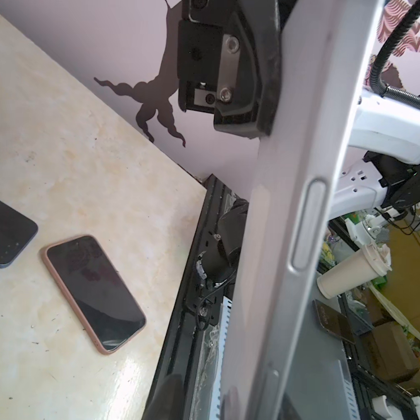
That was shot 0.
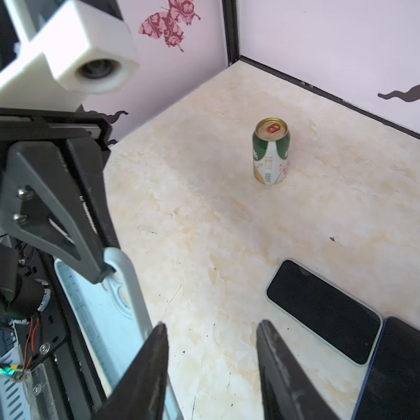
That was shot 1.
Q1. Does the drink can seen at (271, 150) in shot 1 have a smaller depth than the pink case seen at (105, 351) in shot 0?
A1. no

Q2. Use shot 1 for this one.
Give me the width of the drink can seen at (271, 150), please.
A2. 0.061 metres

